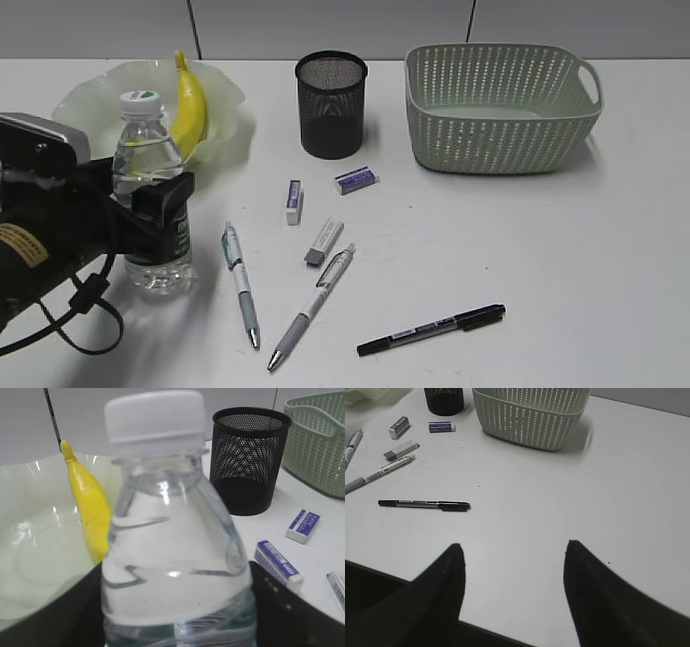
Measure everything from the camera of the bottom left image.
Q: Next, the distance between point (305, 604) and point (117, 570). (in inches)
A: Around 2.5 in.
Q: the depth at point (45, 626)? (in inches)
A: Around 2.7 in.
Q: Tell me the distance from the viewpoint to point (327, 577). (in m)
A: Around 0.233 m.
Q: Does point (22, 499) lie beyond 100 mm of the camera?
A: Yes.
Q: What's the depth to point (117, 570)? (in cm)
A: Around 9.8 cm.
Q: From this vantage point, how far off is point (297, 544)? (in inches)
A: Around 10.6 in.
